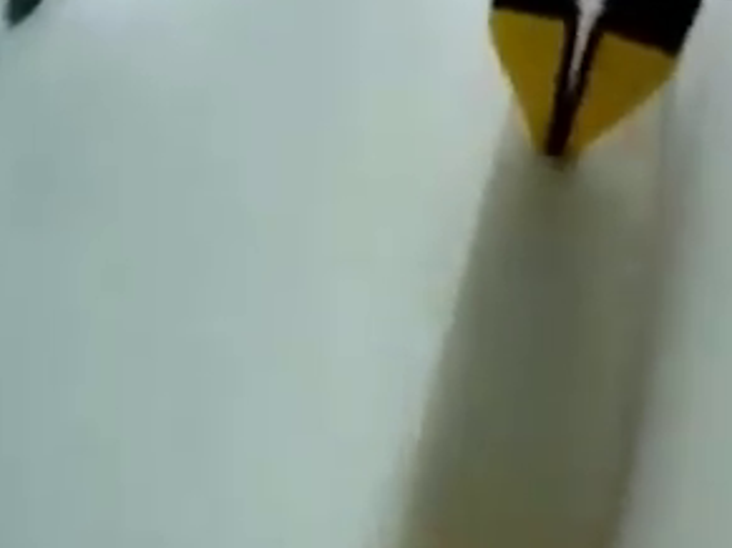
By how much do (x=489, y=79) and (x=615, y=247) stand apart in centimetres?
8.8

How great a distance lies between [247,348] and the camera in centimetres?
17.1

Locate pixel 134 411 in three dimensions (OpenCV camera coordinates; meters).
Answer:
(-0.083, 0.045, 0.169)

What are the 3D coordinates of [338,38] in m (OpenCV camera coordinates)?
(-0.016, -0.107, 0.223)

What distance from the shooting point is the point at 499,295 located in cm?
16.3

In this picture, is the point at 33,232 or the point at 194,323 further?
the point at 33,232

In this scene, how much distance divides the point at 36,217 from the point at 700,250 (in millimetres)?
283

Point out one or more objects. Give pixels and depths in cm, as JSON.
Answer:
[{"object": "white table", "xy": [147, 307], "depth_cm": 18.4}]

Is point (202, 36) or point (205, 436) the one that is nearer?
point (205, 436)

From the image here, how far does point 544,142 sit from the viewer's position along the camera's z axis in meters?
0.153

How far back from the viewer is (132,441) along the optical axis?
165mm

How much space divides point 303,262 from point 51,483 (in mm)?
130

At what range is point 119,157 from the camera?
218mm

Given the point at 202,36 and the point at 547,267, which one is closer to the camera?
the point at 547,267

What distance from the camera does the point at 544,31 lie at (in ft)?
0.393

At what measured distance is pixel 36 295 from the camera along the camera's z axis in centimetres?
19.8

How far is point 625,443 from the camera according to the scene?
13.8 centimetres

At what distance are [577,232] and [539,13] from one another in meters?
0.078
